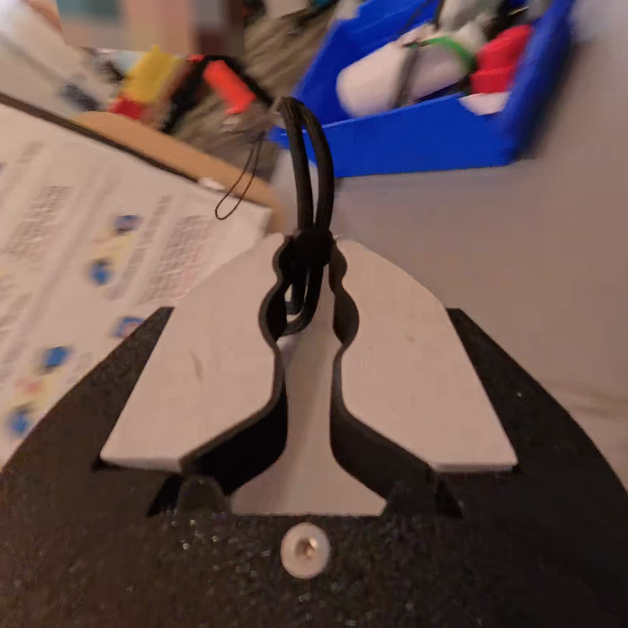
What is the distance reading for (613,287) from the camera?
0.879 feet

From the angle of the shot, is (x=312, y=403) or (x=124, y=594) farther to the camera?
(x=312, y=403)

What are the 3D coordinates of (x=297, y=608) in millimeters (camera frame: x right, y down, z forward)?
(-2, 32, 48)

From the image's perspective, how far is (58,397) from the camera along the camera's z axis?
1.088 ft

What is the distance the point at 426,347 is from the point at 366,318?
1.4cm

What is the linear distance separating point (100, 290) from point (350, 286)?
1.060ft

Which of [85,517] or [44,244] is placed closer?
[85,517]

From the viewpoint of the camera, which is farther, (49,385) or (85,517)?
(49,385)

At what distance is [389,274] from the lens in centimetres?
10.5

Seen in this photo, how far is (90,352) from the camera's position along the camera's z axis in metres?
0.34

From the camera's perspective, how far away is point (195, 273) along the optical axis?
14.98 inches

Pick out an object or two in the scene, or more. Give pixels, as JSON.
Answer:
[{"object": "black looped cord", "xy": [309, 188]}]

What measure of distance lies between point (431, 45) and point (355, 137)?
0.12 m

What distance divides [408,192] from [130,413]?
42.2cm

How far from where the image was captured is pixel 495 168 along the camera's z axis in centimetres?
37.2

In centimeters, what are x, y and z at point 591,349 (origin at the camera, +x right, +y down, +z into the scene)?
(17.7, 2.1, 26.4)

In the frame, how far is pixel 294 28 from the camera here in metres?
3.30

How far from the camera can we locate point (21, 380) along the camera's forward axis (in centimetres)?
32.7
